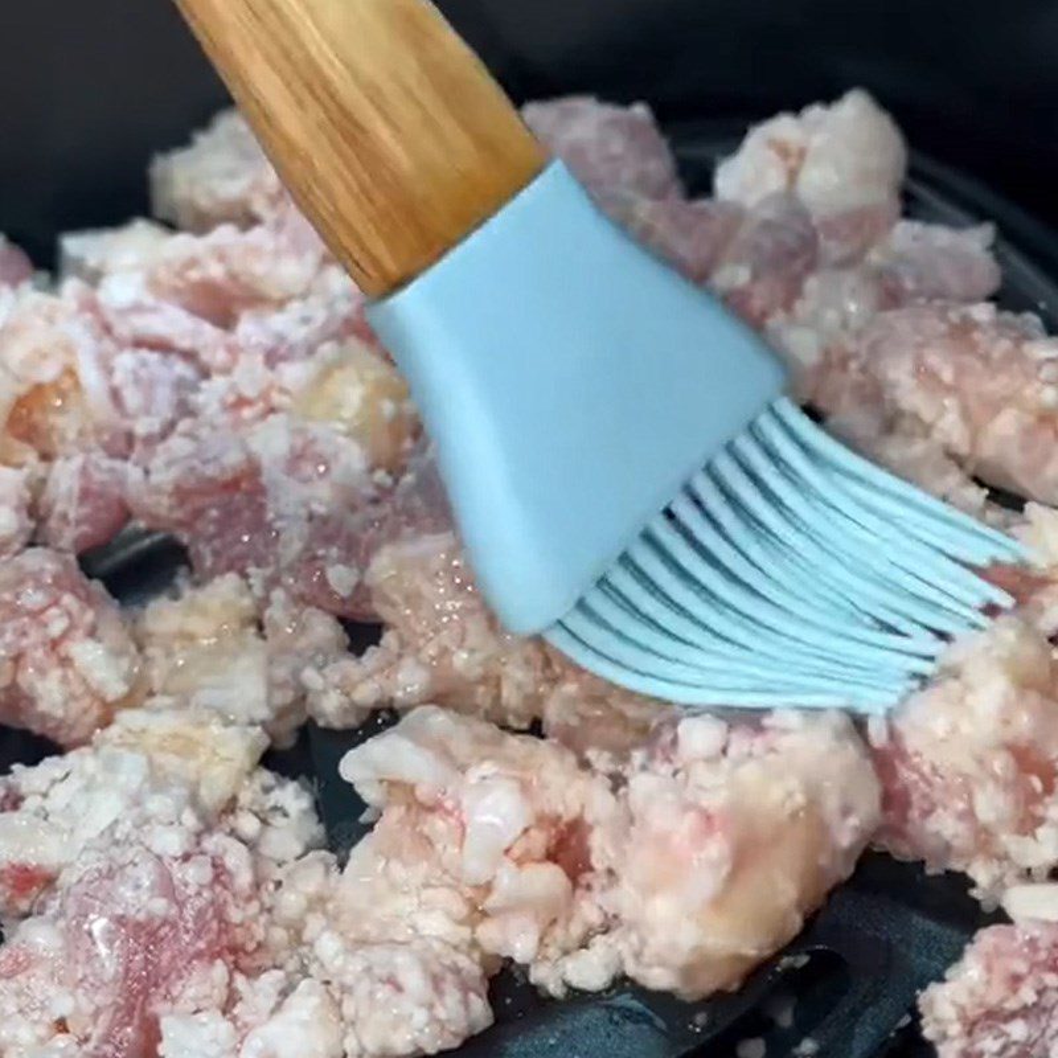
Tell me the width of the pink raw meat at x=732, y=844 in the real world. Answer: 2.7 centimeters
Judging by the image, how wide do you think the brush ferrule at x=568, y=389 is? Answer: 4.2 centimeters
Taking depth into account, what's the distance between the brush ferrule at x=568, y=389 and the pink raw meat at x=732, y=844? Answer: 5.4 centimeters
